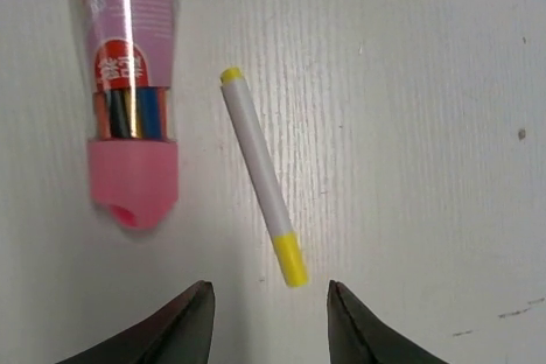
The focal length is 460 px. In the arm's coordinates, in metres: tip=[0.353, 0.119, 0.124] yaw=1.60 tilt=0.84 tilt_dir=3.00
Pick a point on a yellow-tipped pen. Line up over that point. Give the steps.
Yellow-tipped pen: at (261, 178)
Where the gripper would land: (241, 259)
Gap right in the image ≈ 0.010 m
Gap up in the image ≈ 0.046 m
Image right, in the arm's axes = (cos(yaw), sin(yaw)) = (cos(1.60), sin(1.60)) = (-0.029, 1.000)
Image up, in the arm's axes = (-sin(yaw), cos(yaw)) = (-1.000, -0.029)
Move = gap right × image right + gap up × image up = 0.010 × (-0.029, 1.000) + 0.046 × (-1.000, -0.029) = (-0.046, 0.009) m
Target = tip + move = (0.353, 0.119) + (-0.046, 0.009) = (0.307, 0.128) m
Distance to move = √((-0.046)² + 0.009²) = 0.047 m
Already lined up (within 0.02 m)? 0.047 ≥ 0.02, so no
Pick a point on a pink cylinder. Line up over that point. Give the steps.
Pink cylinder: at (128, 85)
Where the gripper would land: (241, 259)
Gap right in the image ≈ -0.054 m
Gap up in the image ≈ 0.082 m
Image right, in the arm's axes = (cos(yaw), sin(yaw)) = (cos(1.60), sin(1.60)) = (-0.029, 1.000)
Image up, in the arm's axes = (-sin(yaw), cos(yaw)) = (-1.000, -0.029)
Move = gap right × image right + gap up × image up = -0.054 × (-0.029, 1.000) + 0.082 × (-1.000, -0.029) = (-0.080, -0.056) m
Target = tip + move = (0.353, 0.119) + (-0.080, -0.056) = (0.273, 0.063) m
Distance to move = √((-0.080)² + (-0.056)²) = 0.098 m
Already lined up (within 0.02 m)? 0.098 ≥ 0.02, so no
